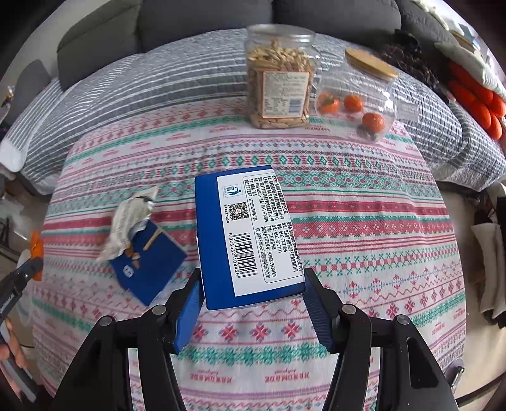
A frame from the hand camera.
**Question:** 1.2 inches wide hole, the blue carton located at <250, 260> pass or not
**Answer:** no

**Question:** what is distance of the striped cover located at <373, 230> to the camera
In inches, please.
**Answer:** 7.6 inches

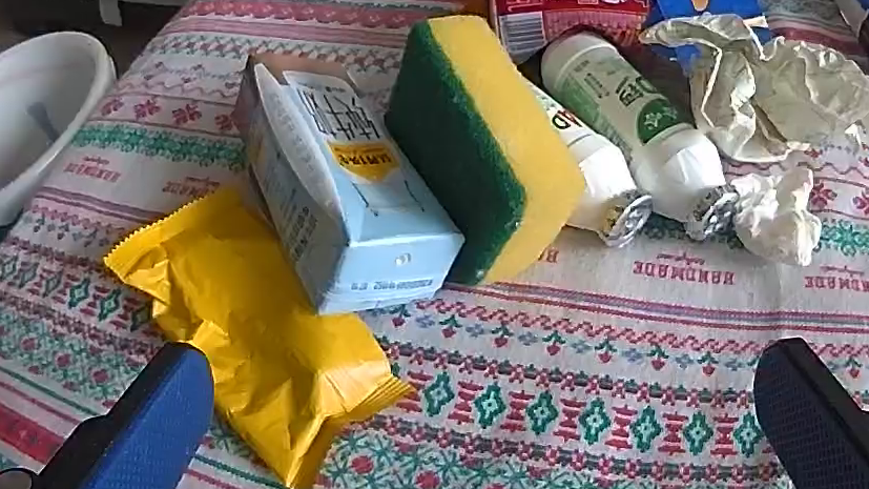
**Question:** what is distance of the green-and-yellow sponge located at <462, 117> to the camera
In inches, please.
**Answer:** 8.5 inches

